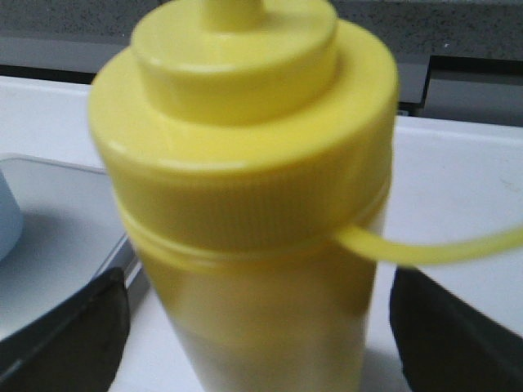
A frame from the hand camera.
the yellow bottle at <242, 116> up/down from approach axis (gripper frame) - up: 5.8 centimetres
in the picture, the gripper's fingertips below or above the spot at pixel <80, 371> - above
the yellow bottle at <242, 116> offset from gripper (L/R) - left: 0.5 centimetres
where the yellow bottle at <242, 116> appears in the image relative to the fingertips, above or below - above
